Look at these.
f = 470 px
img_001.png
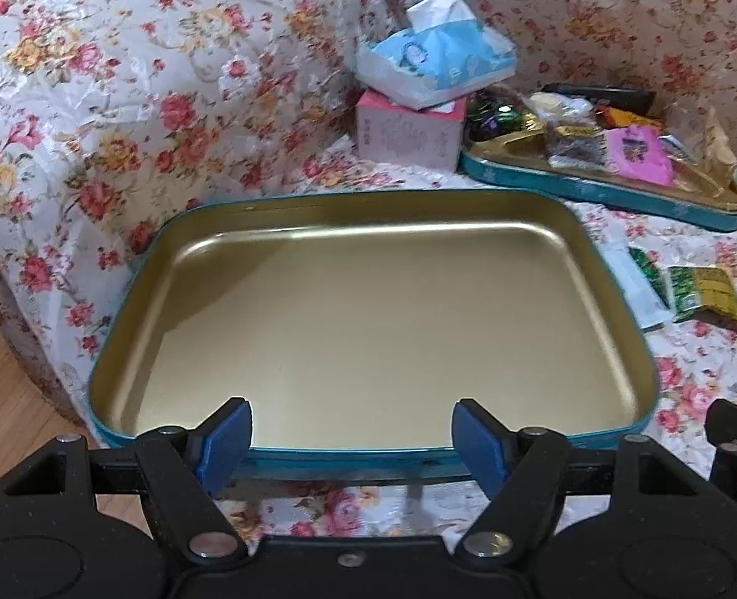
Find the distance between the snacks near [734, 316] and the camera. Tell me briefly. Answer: Around 26.0 centimeters.
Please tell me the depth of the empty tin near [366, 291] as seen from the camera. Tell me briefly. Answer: Close to 31.4 centimeters.
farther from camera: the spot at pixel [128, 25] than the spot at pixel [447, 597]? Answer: yes
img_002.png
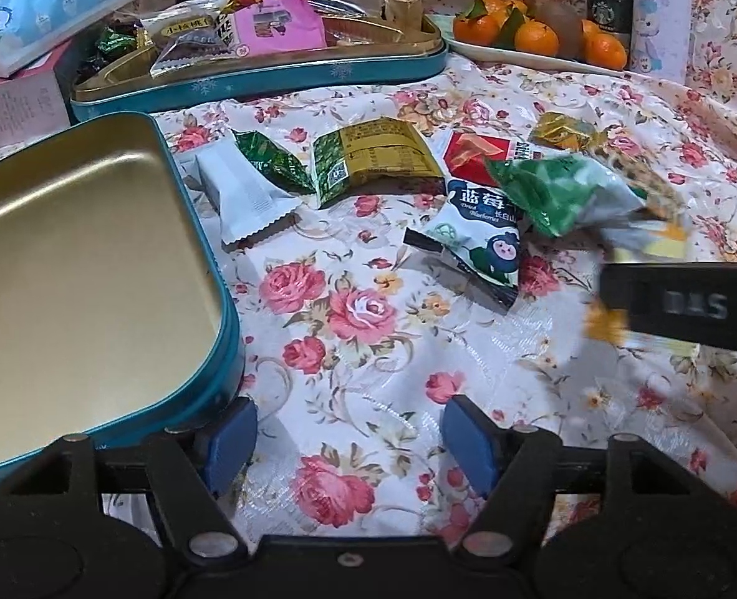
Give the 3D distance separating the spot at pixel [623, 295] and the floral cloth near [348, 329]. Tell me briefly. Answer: Straight line: 10.5 centimeters.
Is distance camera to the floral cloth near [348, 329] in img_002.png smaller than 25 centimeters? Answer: yes
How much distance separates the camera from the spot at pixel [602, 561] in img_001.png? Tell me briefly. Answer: Somewhere near 5.2 centimeters.
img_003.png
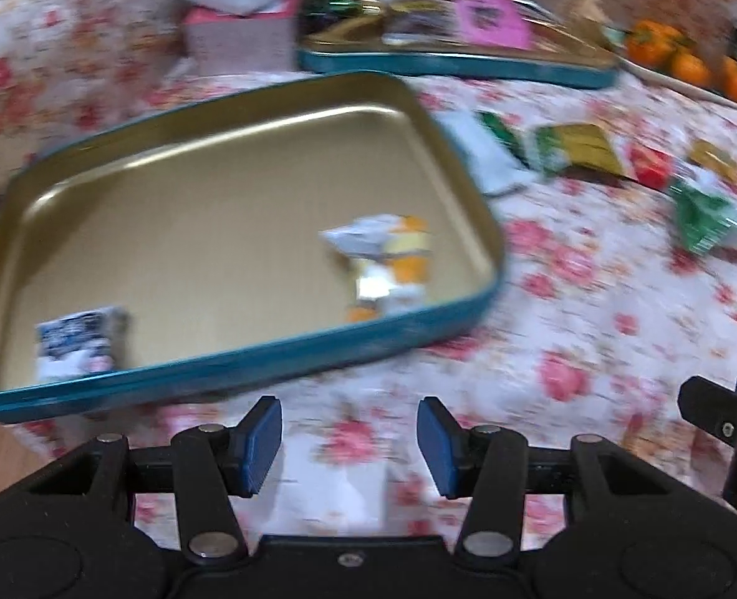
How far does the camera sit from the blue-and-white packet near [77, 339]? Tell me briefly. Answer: 19.5 centimeters.
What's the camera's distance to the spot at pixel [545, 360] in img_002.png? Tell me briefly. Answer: It's 17.7 centimeters away.
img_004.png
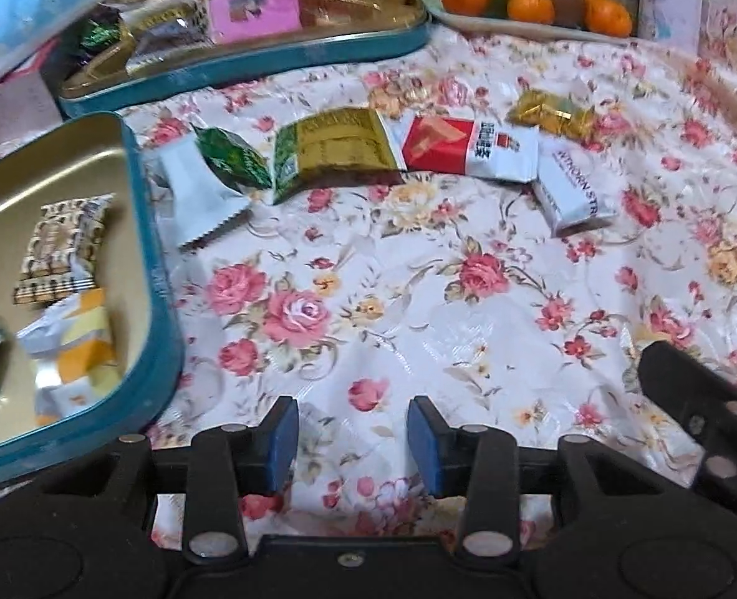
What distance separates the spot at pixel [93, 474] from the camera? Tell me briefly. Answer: That's 7.7 centimeters.
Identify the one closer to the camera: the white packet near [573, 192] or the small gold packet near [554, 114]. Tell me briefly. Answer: The white packet is closer to the camera.
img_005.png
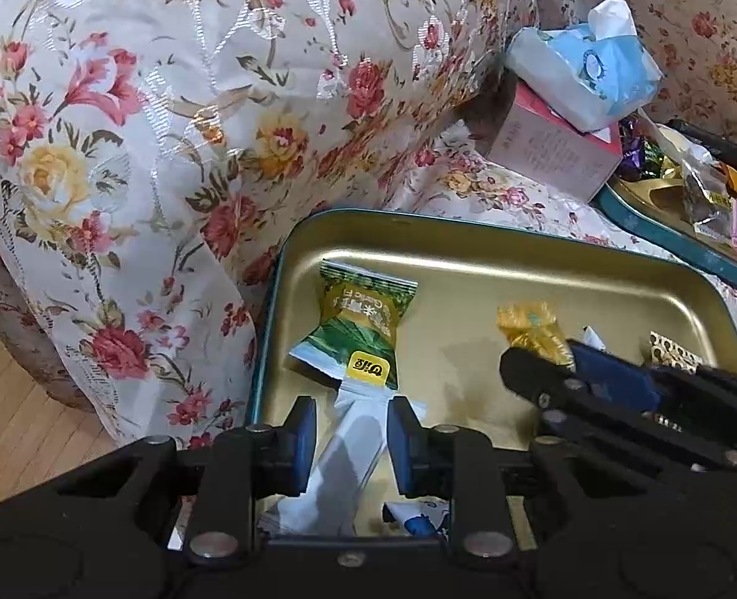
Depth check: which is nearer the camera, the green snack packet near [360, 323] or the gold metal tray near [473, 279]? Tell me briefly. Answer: The green snack packet is closer to the camera.
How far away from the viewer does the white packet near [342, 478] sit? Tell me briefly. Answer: It's about 17.7 centimeters away.
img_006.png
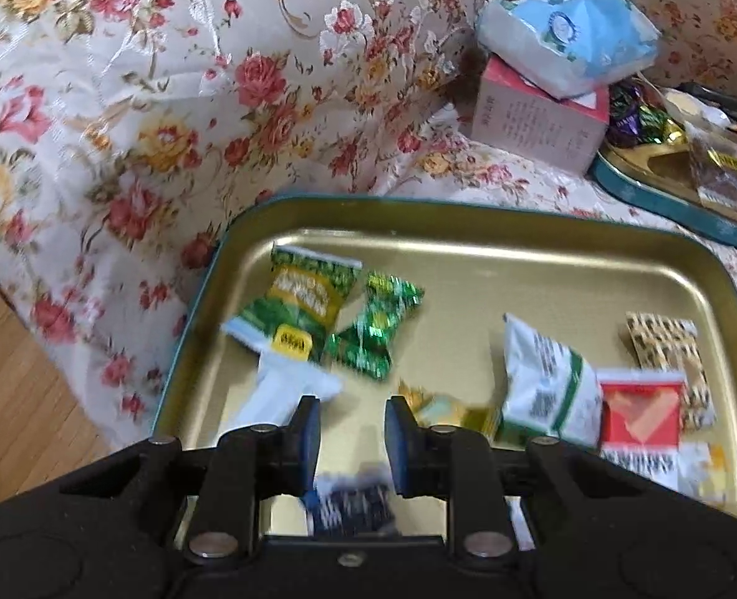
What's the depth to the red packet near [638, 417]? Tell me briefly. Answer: Its depth is about 19.3 centimeters.
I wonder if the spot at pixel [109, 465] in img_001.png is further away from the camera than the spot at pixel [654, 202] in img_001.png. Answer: no
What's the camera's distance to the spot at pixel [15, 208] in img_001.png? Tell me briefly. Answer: I'd say 21.1 centimeters.
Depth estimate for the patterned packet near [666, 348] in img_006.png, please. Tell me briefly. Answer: Looks like 21.5 centimeters.
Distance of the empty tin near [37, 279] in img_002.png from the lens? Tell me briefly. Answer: Looks like 19.7 centimeters.
